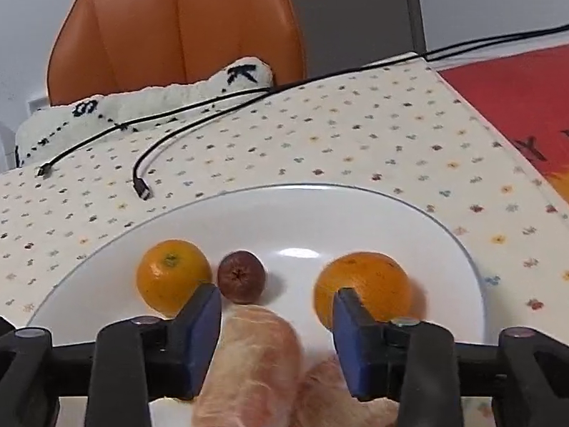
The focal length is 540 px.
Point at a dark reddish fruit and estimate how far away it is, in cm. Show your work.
Pixel: (241, 277)
Edges: (216, 277), (266, 277)
Size in pixels = 266 - 216 = 50 px
Actual size ≈ 2.5 cm
Distance = focal length × actual size / size in pixels = 540 × 2.5 / 50 = 27.0 cm
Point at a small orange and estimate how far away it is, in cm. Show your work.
Pixel: (174, 267)
Edges: (144, 299), (198, 248)
Size in pixels = √((198 - 144)² + (299 - 248)²) = 74 px
Actual size ≈ 3.8 cm
Distance = focal length × actual size / size in pixels = 540 × 3.8 / 74 = 27.7 cm
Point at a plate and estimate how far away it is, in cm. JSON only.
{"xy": [297, 228], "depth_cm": 28.5}
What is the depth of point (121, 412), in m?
0.065
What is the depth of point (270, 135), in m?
0.465
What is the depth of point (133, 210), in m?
0.397
